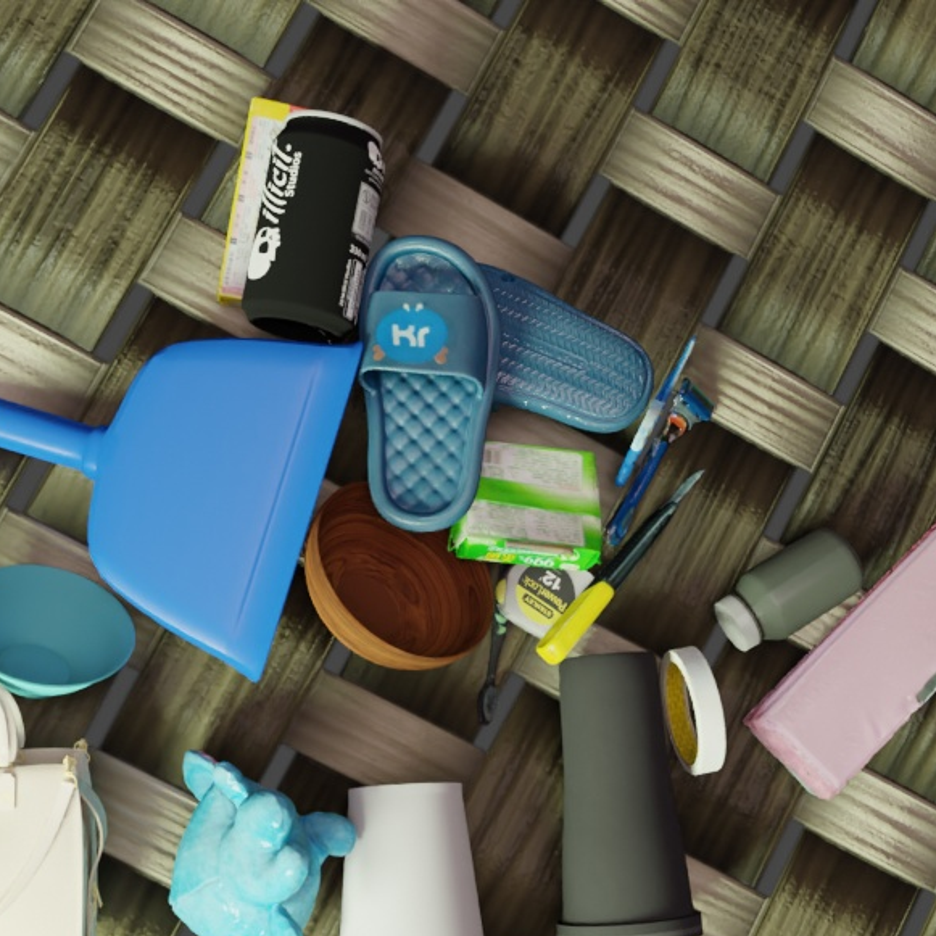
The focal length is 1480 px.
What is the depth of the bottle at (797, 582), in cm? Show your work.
Edge pixels: (722, 634), (853, 550)
True size across the line of sight ≈ 11.9 cm
Size in pixels = √((853 − 722)² + (634 − 550)²) = 156 px
Distance = focal length × true size / size in pixels = 1480 × 11.9 / 156 = 112.9 cm
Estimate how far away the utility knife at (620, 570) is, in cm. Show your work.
Edge pixels: (700, 471), (543, 660)
True size across the line of sight ≈ 18.5 cm
Size in pixels = √((700 − 543)² + (660 − 471)²) = 246 px
Distance = focal length × true size / size in pixels = 1480 × 18.5 / 246 = 111.3 cm
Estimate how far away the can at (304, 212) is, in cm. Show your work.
Edge pixels: (334, 113), (291, 339)
True size across the line of sight ≈ 16.2 cm
Size in pixels = √((334 − 291)² + (339 − 113)²) = 230 px
Distance = focal length × true size / size in pixels = 1480 × 16.2 / 230 = 104.2 cm
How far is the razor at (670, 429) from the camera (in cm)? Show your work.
Edge pixels: (701, 392), (605, 543)
True size across the line of sight ≈ 13.7 cm
Size in pixels = √((701 − 605)² + (543 − 392)²) = 179 px
Distance = focal length × true size / size in pixels = 1480 × 13.7 / 179 = 113.3 cm
